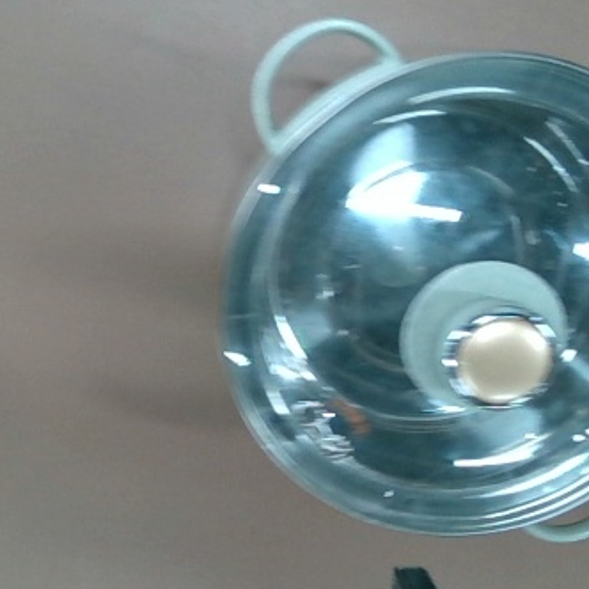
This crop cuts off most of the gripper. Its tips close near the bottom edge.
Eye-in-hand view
Report the horizontal and vertical correction that brings the gripper in line with the lid at (479, 274).
A. 12 cm right / 7 cm down B. 12 cm right / 7 cm up C. 12 cm left / 7 cm up D. 12 cm left / 7 cm down
B. 12 cm right / 7 cm up
What forward advance puts the fingertips level with the lid at (479, 274)?
A. 14 cm B. 52 cm C. 27 cm
A. 14 cm
